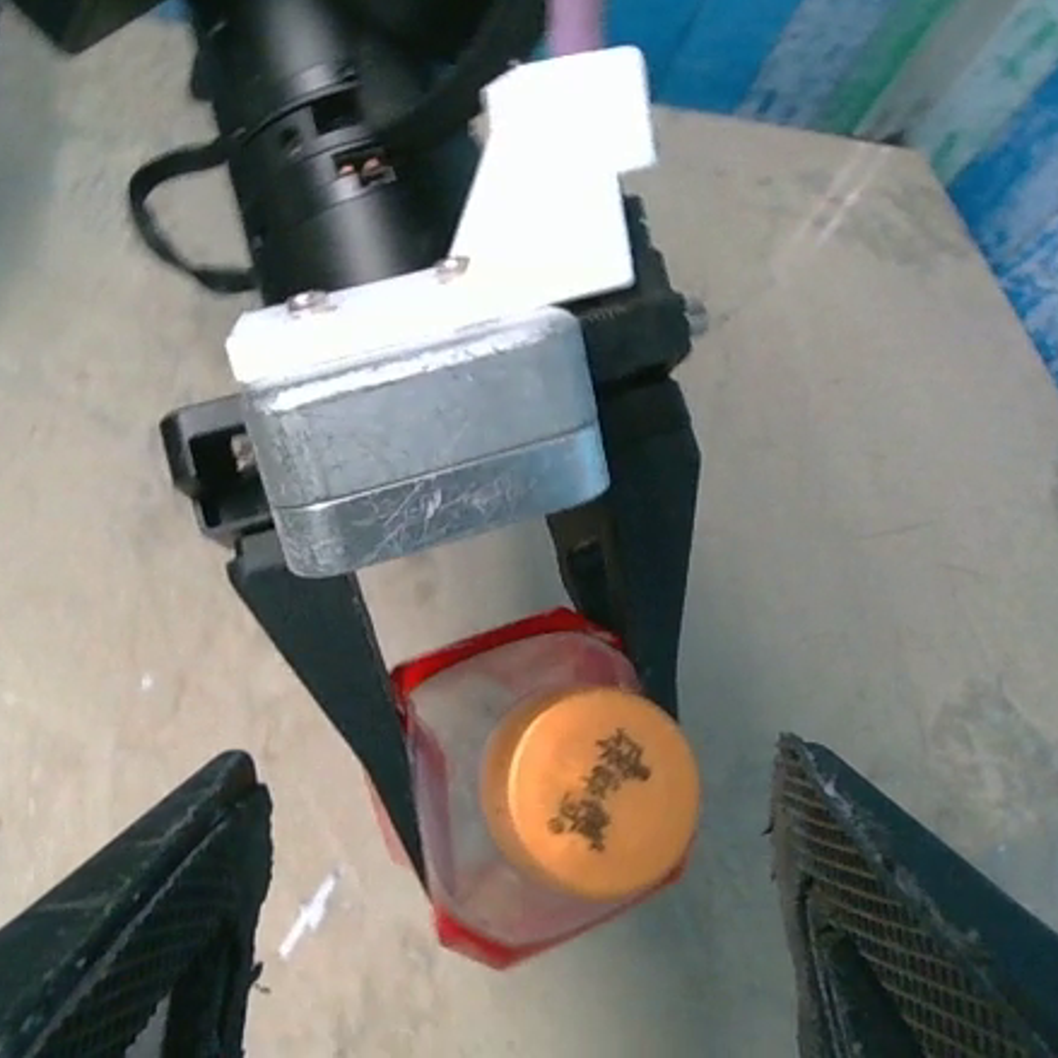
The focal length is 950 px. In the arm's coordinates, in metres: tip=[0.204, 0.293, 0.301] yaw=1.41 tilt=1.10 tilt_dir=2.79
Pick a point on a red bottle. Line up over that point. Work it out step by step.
Red bottle: at (459, 895)
Going straight down, the gripper lands at: (239, 1009)
Gap right in the picture ≈ 0.017 m
Gap up in the picture ≈ 0.005 m
Picture right, in the arm's axes = (cos(yaw), sin(yaw)) = (cos(1.41), sin(1.41)) = (0.160, 0.987)
Picture up, in the arm's axes = (-sin(yaw), cos(yaw)) = (-0.987, 0.160)
Move = gap right * picture right + gap up * picture up = 0.017 * (0.160, 0.987) + 0.005 * (-0.987, 0.160) = (-0.002, 0.018) m
Goal = tip + move = (0.204, 0.293) + (-0.002, 0.018) = (0.202, 0.311) m
Length of the move = sqrt((-0.002)^2 + 0.018^2) = 0.018 m
Already lined up (within 0.02 m)? 0.018 < 0.02, so yes
